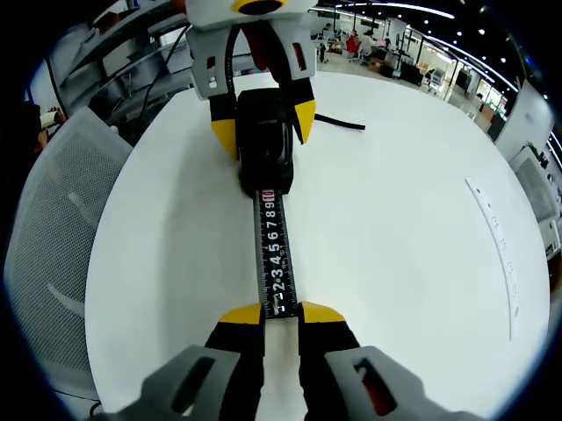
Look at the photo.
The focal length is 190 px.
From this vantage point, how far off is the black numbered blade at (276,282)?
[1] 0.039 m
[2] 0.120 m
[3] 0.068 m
2
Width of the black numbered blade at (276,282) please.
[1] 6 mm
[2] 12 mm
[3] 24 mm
3
